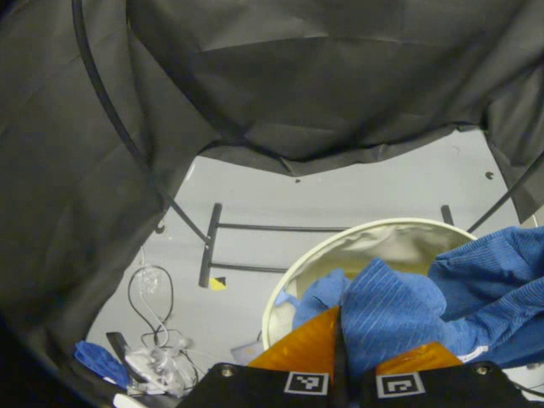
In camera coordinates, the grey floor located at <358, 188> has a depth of 0.95 m.
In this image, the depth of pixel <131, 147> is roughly 0.59 m.
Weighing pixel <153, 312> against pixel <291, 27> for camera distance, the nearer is pixel <291, 27>.
